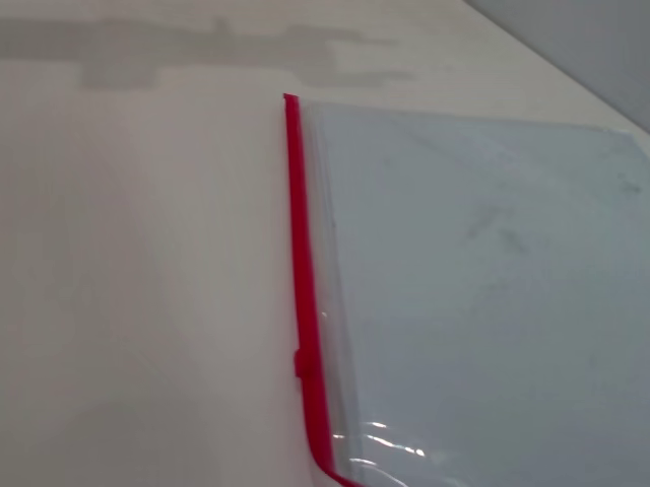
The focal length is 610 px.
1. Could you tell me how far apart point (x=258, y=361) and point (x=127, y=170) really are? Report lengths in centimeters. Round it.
Approximately 13 centimeters.
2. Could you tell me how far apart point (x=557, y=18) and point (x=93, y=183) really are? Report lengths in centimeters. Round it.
Approximately 36 centimeters.
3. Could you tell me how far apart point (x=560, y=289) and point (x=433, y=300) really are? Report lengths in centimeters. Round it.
Approximately 7 centimeters.
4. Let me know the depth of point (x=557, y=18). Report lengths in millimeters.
It's 469 millimeters away.
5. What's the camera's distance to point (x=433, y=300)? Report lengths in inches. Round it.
It's 11 inches away.
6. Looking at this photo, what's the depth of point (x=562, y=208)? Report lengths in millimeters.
I'd say 338 millimeters.
